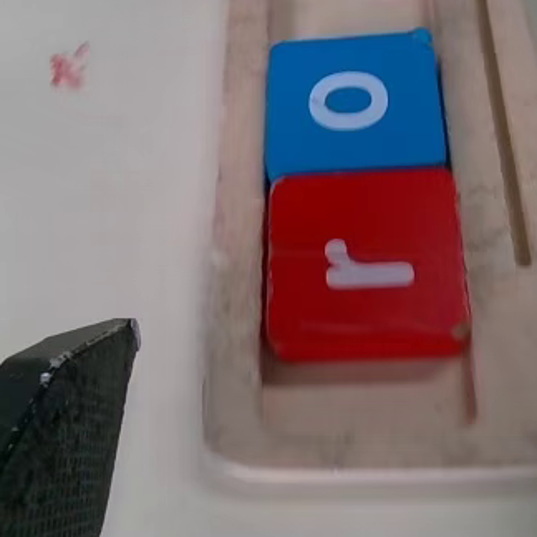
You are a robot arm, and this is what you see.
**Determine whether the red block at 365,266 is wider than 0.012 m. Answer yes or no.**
Yes

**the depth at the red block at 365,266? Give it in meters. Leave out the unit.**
0.103

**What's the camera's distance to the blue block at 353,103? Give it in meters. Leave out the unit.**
0.117

